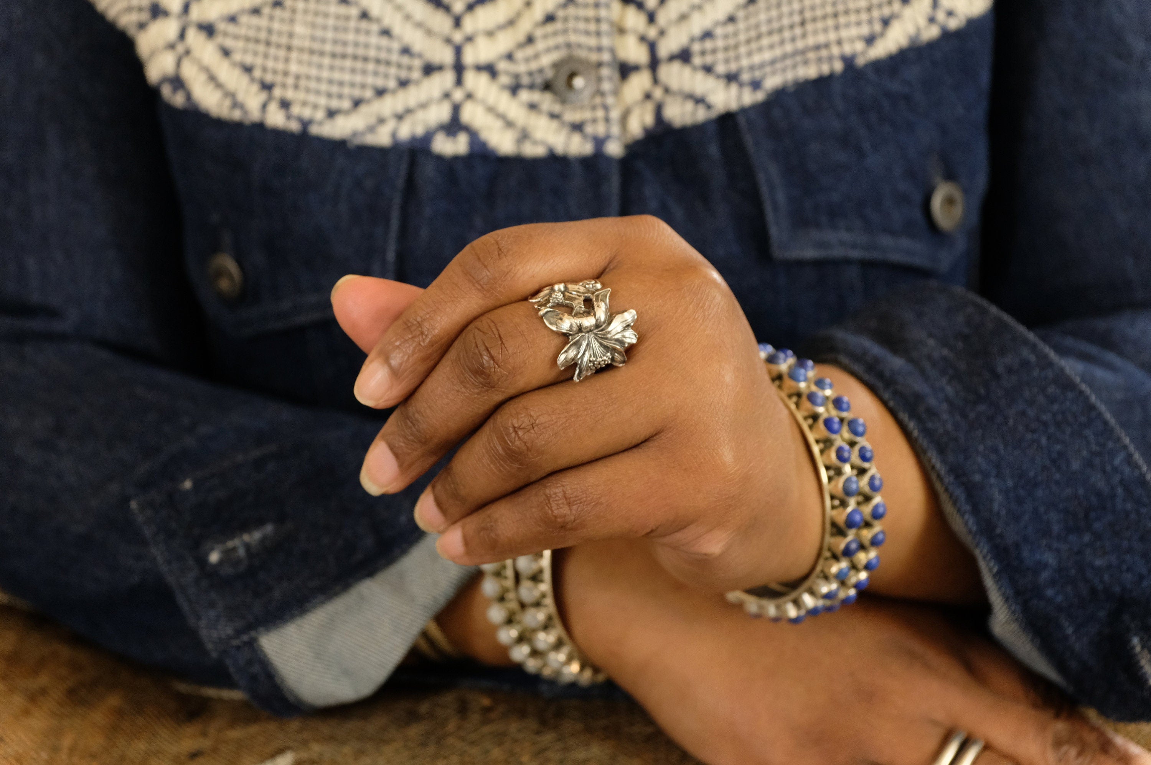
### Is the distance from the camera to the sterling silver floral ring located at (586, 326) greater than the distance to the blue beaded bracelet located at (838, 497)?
No

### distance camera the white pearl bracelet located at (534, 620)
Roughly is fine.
0.31 meters

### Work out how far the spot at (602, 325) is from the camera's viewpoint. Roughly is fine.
0.22 meters

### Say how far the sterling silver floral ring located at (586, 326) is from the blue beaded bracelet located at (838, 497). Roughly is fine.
0.09 meters

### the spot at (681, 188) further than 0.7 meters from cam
No

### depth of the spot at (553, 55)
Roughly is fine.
0.35 meters

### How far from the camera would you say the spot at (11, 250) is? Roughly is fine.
0.38 meters

